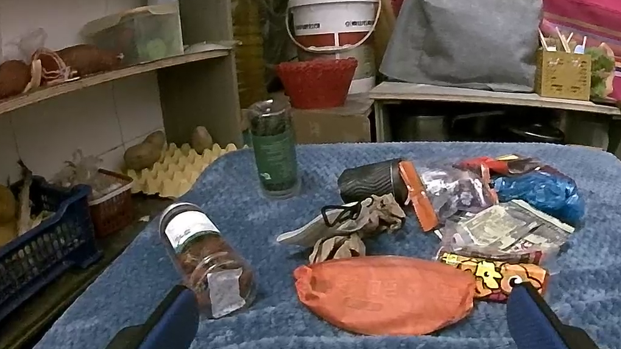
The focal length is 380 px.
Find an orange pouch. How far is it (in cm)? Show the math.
Location: (389, 294)
Endpoints: (297, 295), (474, 295)
Apparent size = 474 - 297 = 177 px
True size ~ 13.9 cm
Distance from the camera = focal length * true size / apparent size = 380 * 13.9 / 177 = 29.8 cm
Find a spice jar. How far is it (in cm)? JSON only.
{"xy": [213, 269], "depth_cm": 28.4}
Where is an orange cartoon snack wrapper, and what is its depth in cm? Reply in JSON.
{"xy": [497, 278], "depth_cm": 28.4}
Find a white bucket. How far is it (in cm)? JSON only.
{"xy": [335, 16], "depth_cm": 107.0}
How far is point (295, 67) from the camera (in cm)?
94.5
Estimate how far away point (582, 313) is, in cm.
24.9
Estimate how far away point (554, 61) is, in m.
0.876
